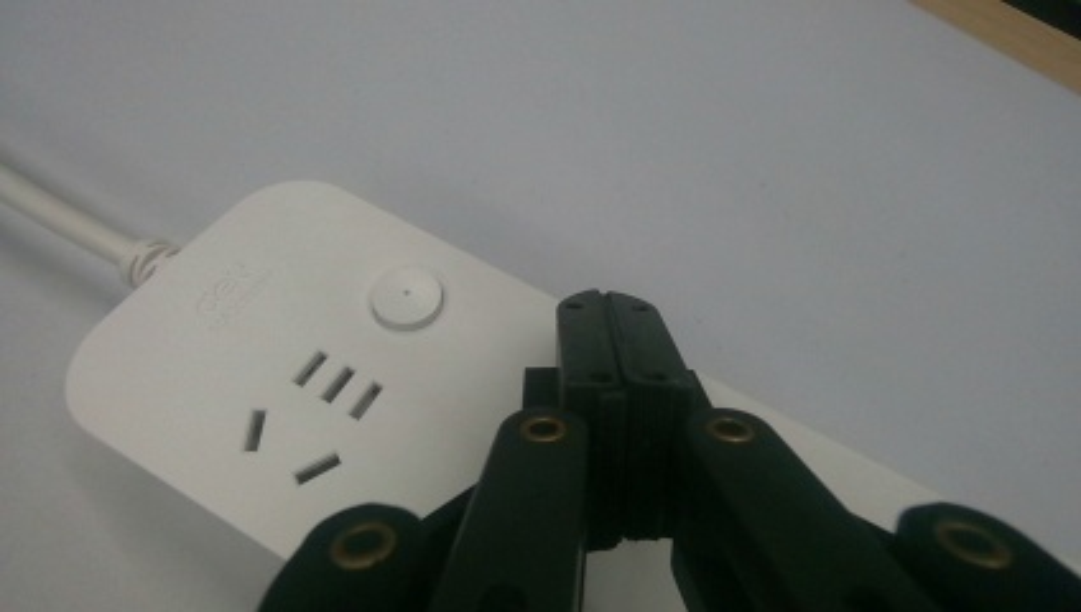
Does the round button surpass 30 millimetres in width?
nope
